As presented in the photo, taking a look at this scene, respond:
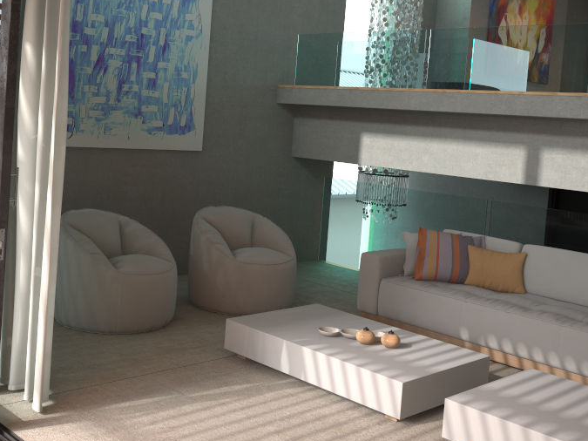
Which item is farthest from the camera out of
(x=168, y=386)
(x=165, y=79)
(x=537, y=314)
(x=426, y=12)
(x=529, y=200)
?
(x=426, y=12)

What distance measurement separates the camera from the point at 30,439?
3.71m

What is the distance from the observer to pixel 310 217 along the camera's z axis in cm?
888

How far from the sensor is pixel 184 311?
20.5 feet

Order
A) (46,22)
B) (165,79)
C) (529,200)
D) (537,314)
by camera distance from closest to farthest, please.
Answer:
1. (46,22)
2. (537,314)
3. (165,79)
4. (529,200)

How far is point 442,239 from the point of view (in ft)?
20.7

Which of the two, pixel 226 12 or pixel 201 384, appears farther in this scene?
pixel 226 12

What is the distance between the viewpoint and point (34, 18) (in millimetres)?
3933

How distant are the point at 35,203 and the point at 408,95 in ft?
13.2

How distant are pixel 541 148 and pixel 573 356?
202 cm

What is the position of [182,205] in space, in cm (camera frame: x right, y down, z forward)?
(-109, -15, 751)

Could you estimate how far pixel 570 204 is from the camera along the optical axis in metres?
8.23

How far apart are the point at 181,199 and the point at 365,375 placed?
142 inches

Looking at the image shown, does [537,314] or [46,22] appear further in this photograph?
[537,314]

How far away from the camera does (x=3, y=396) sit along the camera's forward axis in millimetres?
4188

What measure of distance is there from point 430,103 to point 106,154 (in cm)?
294

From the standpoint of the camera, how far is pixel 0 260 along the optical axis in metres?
3.61

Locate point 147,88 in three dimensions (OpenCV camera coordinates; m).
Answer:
(-1.35, -1.21, 6.97)

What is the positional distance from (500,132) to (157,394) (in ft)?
12.7

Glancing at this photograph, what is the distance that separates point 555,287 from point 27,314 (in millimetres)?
3841

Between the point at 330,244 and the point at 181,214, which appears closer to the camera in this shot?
the point at 181,214

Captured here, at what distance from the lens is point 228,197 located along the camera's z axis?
7933 mm

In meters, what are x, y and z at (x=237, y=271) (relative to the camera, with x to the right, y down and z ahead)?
(-0.45, 0.40, 6.20)
